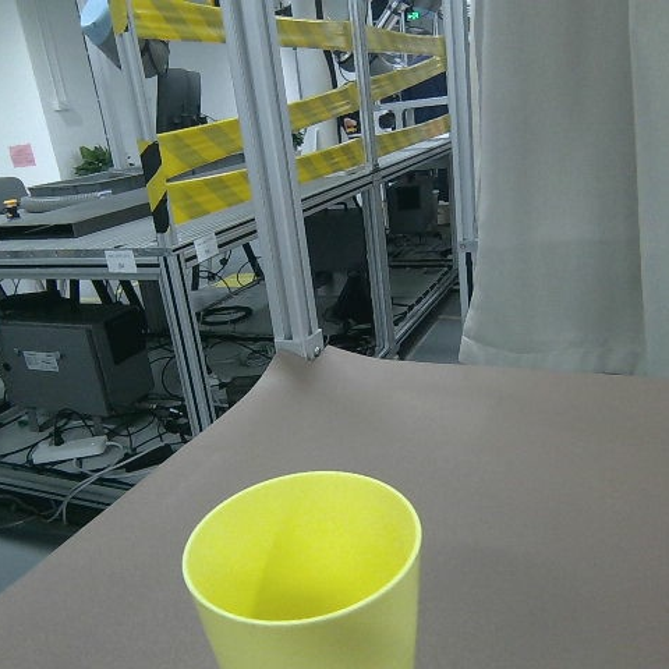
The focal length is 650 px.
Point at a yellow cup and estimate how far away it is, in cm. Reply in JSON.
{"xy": [300, 567], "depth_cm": 25.5}
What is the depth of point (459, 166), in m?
1.10
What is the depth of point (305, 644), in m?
0.18
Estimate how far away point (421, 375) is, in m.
0.54
